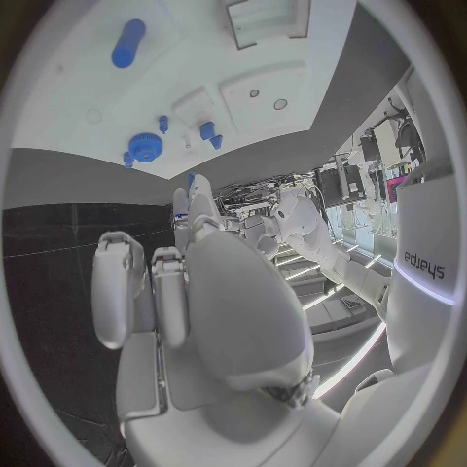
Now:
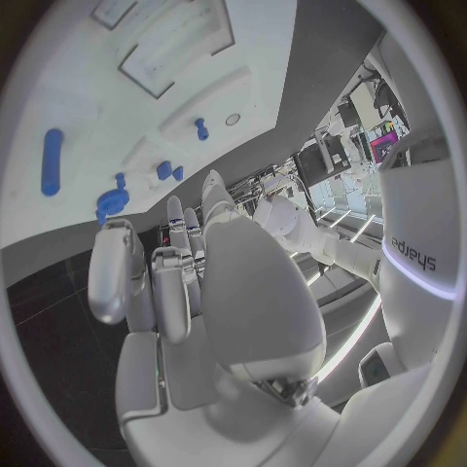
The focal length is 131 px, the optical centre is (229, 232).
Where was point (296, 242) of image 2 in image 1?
[312, 247]
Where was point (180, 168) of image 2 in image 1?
[220, 137]
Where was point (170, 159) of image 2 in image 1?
[216, 121]
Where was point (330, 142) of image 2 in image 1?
[349, 170]
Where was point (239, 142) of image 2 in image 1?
[276, 133]
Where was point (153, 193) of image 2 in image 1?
[185, 156]
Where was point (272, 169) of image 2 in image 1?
[293, 179]
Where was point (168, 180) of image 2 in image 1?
[203, 148]
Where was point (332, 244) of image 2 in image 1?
[342, 263]
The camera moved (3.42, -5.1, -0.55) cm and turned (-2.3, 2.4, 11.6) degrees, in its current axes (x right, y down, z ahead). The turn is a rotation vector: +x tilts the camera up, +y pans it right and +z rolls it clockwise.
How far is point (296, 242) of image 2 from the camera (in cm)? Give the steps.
Same point in image 1: (312, 247)
Lens distortion: too large to triangulate
Depth ≈ 33.0 cm
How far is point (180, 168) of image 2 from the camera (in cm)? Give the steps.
Same point in image 1: (220, 137)
Lens distortion: too large to triangulate
Depth ≈ 21.8 cm
